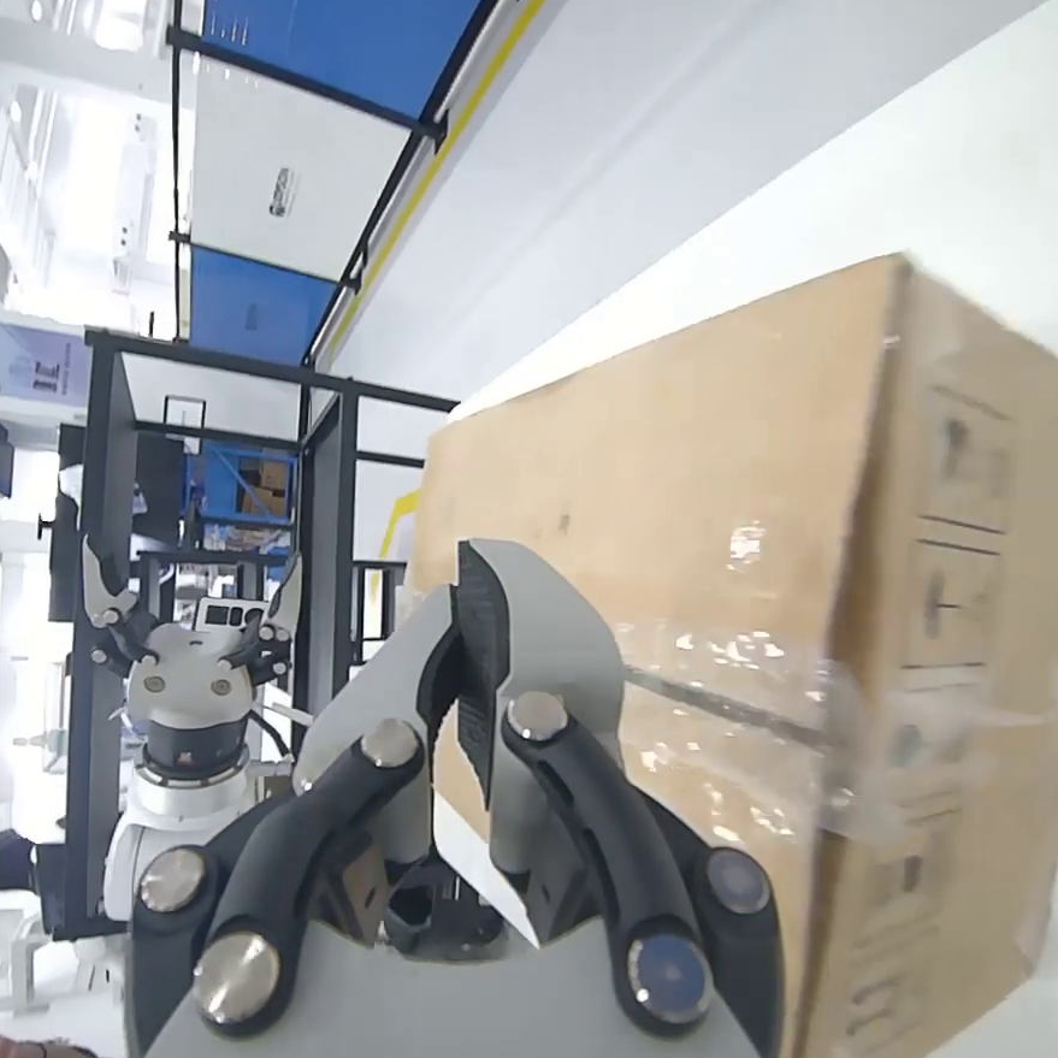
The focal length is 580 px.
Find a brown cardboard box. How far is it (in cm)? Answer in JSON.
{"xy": [892, 482], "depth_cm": 14.6}
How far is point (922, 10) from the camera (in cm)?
78.8
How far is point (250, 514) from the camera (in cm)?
300.2
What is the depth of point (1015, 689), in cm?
18.0
